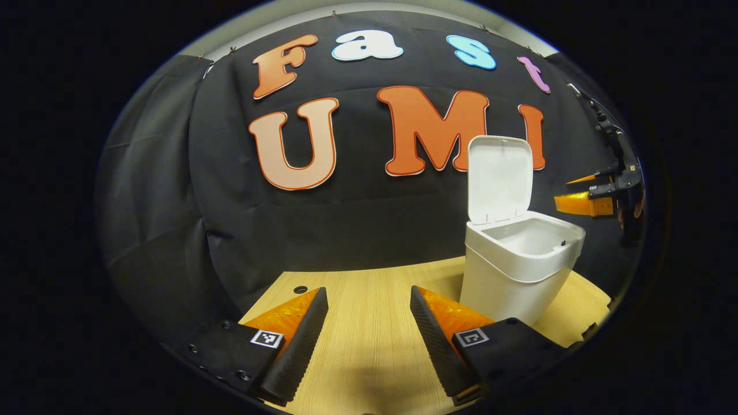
What's the camera depth reading for the bin @ (515,271)?
[a] 34cm [b] 9cm [c] 66cm [d] 18cm
d
how far away is the desk @ (369,345) from the camera in this shot
[a] 176cm [b] 31cm [c] 99cm [d] 56cm
b
If I'm looking through this camera, how far away is the spot at (348,102)?
[a] 28cm [b] 18cm [c] 43cm
c
depth from camera for the spot at (500,212)
[a] 71cm [b] 33cm [c] 15cm
b
Tell me how far into the scene the spot at (341,290) sits, measured from the camera.
[a] 109cm [b] 27cm [c] 55cm [d] 219cm
c
Distance of the bin @ (515,271) relative to the desk @ (369,345)?
[a] 61cm [b] 35cm
b
